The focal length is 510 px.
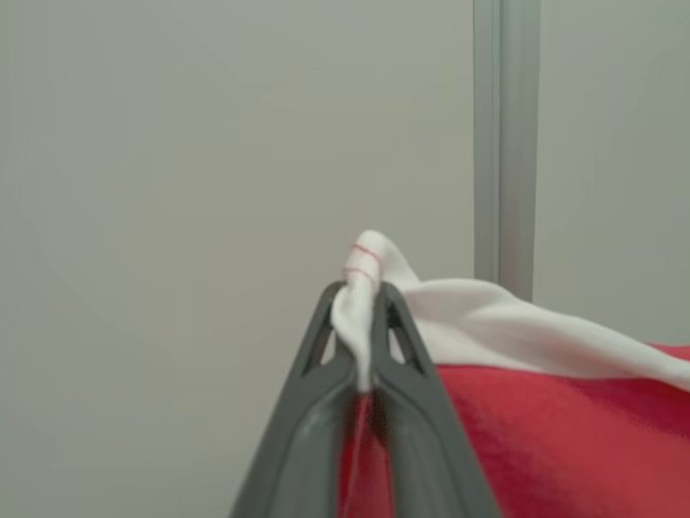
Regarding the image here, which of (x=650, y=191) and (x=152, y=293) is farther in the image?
(x=650, y=191)

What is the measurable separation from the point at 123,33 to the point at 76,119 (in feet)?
0.190

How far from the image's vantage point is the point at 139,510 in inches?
13.59

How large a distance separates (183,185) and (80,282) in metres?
0.085

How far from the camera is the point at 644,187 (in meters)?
0.455

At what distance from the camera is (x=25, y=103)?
28.6 centimetres

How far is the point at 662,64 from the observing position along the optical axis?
43.2 centimetres

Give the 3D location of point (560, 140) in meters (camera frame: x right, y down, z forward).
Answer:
(0.187, -0.103, 0.427)

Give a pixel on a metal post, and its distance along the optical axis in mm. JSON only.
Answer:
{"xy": [506, 71], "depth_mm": 408}

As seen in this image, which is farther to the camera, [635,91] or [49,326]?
[635,91]

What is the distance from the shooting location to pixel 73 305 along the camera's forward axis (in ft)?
1.023

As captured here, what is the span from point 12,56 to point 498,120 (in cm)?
33.8

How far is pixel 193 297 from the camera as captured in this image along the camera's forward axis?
34.2 cm

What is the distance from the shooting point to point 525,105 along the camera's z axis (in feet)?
1.365

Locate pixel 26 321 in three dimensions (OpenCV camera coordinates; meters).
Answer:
(-0.185, 0.036, 0.302)

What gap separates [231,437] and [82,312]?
0.134 meters

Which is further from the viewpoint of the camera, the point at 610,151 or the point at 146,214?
the point at 610,151

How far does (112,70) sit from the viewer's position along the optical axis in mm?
302
